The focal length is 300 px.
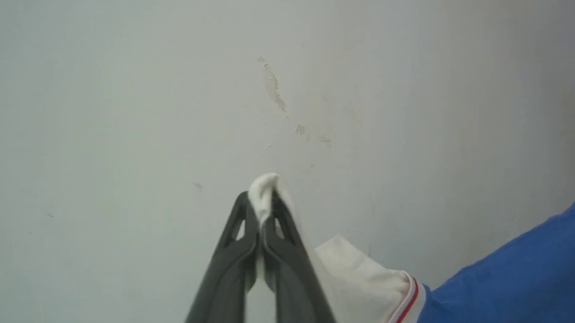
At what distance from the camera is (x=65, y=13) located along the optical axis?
305mm

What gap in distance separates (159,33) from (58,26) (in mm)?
104

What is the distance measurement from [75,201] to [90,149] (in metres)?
0.06

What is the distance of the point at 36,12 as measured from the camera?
0.29m

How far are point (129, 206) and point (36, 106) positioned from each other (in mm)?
141

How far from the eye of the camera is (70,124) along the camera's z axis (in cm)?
30.8

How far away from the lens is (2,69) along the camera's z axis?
286 mm

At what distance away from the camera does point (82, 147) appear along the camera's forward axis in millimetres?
312

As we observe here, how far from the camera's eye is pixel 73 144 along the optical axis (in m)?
0.31

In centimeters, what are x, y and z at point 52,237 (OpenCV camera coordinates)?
(-24.6, 8.0, 30.4)

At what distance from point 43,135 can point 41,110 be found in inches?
1.05

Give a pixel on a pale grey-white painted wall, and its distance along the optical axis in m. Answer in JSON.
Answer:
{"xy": [61, 65], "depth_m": 0.305}

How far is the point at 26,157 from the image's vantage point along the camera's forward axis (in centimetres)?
29.5

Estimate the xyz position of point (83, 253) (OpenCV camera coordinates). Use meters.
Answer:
(-0.218, 0.099, 0.314)

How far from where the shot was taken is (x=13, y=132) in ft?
0.95
